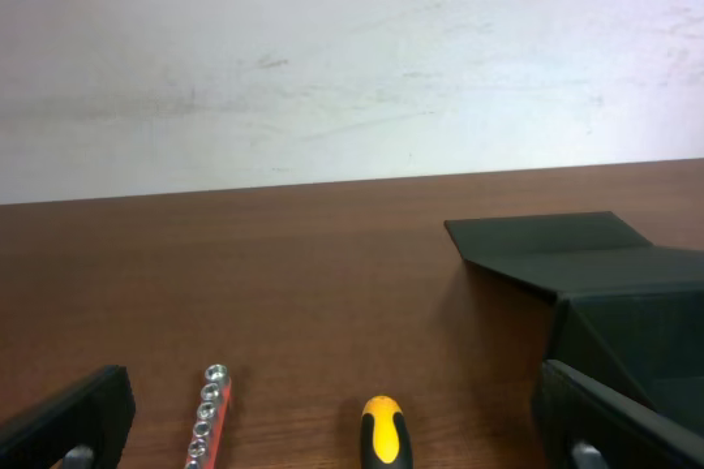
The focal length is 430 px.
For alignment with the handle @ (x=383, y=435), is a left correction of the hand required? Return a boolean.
false
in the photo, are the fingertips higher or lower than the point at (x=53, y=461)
In the photo, the fingertips appear higher than the point at (x=53, y=461).
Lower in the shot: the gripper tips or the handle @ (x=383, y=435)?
The handle @ (x=383, y=435) is lower in the shot.
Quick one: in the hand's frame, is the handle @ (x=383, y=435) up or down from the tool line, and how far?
Move 13.1 centimetres down.
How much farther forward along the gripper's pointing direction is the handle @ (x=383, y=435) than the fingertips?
About 9.1 centimetres, forward only.
